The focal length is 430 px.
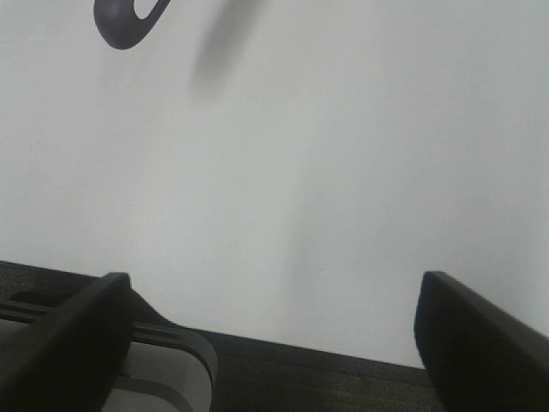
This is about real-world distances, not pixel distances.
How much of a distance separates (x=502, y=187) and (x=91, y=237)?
32.2 cm

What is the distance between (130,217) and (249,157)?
102 millimetres

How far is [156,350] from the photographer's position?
729 millimetres

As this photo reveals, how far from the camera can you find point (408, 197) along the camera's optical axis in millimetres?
338

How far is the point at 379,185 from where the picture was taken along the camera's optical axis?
0.339 metres

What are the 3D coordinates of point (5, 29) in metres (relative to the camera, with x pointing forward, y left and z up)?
(0.342, 0.212, 0.128)

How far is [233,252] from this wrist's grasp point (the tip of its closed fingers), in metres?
0.215

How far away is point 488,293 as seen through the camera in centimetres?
33.4

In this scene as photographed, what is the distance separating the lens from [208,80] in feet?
1.123

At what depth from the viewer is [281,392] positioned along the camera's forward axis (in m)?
1.097

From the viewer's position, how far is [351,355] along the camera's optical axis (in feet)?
1.076

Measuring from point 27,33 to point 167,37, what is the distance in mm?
110

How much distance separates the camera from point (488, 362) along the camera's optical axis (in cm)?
8.7

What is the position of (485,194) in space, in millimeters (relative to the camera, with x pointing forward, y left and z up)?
(340, -165, -2)

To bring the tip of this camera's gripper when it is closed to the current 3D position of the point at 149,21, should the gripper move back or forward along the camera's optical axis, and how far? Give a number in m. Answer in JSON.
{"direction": "forward", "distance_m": 0.116}

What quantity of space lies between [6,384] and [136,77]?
307 millimetres

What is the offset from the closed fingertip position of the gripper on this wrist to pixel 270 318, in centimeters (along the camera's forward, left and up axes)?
(20.8, 0.3, -6.6)

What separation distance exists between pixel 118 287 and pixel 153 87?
0.860ft

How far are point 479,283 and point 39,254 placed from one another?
0.337m

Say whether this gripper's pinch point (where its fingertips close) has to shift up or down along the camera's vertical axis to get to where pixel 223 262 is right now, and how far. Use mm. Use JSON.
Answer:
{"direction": "down", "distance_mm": 24}

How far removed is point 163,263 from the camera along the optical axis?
330 millimetres

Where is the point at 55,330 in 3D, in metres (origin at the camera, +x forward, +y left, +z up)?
(0.085, 0.043, -0.027)
